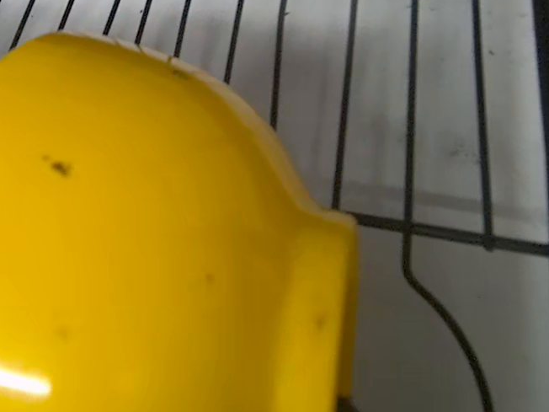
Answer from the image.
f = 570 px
The spot at pixel <178, 196> appears at a camera distance of 78 mm.
The spot at pixel <546, 38> appears at a camera distance of 181 mm.
The spot at pixel <255, 280> appears at a camera distance of 83 mm.
The spot at pixel <57, 303> appears at a camera distance of 69 mm.
